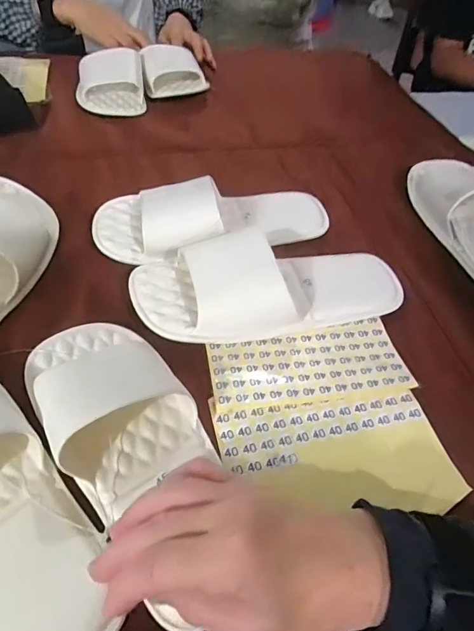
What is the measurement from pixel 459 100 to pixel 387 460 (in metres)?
1.329

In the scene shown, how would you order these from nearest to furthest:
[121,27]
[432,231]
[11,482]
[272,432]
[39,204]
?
[11,482], [272,432], [39,204], [432,231], [121,27]

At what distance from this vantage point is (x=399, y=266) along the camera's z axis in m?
0.488

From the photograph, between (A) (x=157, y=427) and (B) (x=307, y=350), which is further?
(B) (x=307, y=350)

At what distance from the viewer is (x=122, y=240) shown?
0.443 m

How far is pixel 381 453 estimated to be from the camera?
0.329 meters

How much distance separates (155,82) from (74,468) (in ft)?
2.018

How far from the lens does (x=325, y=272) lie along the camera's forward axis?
43.9cm

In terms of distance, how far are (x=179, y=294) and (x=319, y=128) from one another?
1.432ft

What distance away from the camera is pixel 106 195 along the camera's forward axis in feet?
1.718

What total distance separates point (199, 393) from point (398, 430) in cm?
16.0

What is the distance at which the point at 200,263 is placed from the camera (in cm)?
38.5

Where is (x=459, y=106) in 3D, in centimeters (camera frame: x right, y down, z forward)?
(65.8, -62.0, 128.4)

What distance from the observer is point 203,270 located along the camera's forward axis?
382 mm

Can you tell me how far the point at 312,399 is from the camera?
13.95 inches

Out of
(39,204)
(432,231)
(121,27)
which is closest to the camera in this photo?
(39,204)

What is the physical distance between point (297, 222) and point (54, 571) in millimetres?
388

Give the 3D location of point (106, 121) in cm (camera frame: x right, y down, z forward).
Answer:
(-19.1, -28.4, 63.5)

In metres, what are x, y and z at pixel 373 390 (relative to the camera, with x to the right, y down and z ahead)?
(0.114, 0.062, 0.361)

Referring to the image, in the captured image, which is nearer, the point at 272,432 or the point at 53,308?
the point at 272,432

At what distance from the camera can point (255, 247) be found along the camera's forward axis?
39.0 centimetres

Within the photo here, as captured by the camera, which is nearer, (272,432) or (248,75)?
(272,432)

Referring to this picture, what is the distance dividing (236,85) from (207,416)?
2.125 feet
